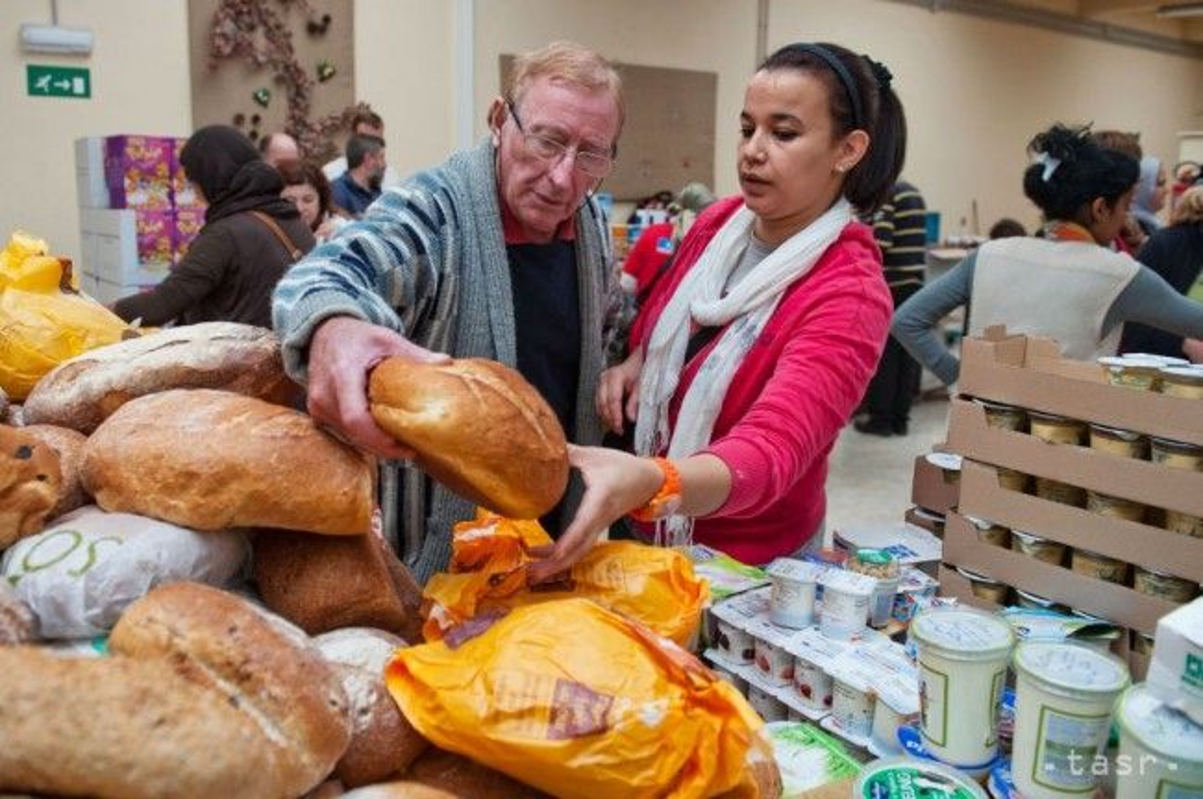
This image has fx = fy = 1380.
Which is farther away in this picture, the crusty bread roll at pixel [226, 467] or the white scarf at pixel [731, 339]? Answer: white scarf
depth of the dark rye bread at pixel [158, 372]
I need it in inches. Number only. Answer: 59.5
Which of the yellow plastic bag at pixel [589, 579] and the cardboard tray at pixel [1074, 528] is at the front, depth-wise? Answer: yellow plastic bag
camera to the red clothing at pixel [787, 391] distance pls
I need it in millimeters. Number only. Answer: 1795
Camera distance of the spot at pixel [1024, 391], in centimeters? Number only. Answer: 195.4
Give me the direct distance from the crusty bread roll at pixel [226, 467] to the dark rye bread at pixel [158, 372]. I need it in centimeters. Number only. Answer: 24.3
